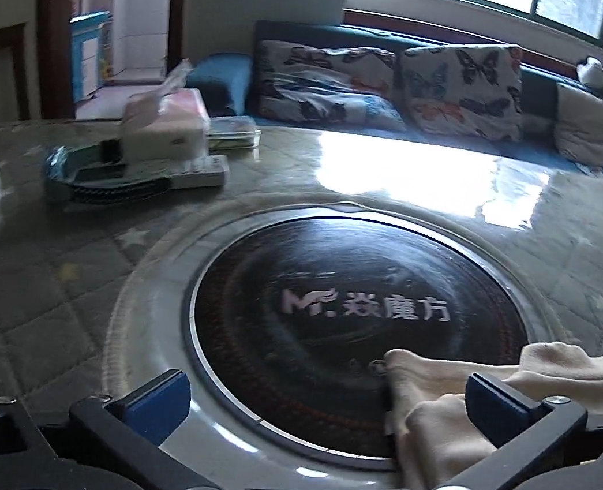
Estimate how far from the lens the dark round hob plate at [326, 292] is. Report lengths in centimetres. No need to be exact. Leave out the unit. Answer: 29
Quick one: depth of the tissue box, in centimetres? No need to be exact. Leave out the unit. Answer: 40
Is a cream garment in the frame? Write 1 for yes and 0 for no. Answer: 1
